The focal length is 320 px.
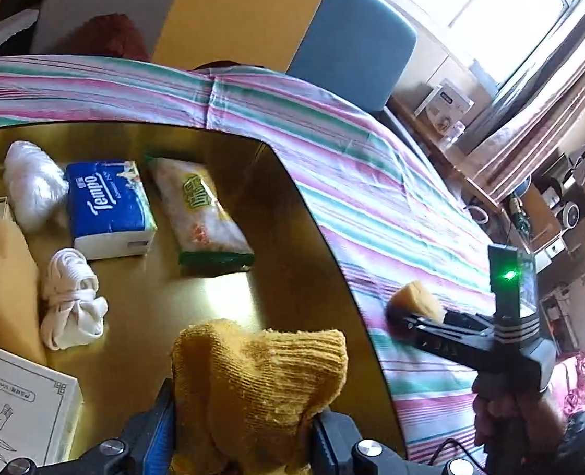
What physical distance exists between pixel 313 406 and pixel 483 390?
0.23 metres

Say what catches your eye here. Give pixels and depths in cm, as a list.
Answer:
- tissue pack (111, 207): 17.3 cm
- yellow knitted cloth (262, 401): 7.6 cm
- gold-lined box (298, 258): 24.1 cm

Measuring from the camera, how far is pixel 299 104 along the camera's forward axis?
1.534 ft

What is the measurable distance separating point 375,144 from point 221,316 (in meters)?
0.42

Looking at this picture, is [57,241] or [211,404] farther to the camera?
[57,241]

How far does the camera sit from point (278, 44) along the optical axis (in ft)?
2.69

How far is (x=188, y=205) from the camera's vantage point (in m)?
0.21

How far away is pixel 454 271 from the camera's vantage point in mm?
496

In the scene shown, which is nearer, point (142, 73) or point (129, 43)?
point (142, 73)

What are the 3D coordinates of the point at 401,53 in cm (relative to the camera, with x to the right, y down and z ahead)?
(39.0, -64.1, 93.0)

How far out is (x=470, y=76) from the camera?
1317 millimetres

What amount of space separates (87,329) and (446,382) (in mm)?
343

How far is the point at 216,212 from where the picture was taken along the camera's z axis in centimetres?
21.8

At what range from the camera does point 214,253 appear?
209mm

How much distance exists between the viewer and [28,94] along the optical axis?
252 millimetres

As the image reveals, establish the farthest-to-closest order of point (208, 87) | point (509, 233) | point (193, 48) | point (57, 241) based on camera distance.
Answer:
point (509, 233) → point (193, 48) → point (208, 87) → point (57, 241)

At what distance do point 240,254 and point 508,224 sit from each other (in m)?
1.91

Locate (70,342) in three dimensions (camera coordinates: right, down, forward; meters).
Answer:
(-0.112, 0.049, 0.128)
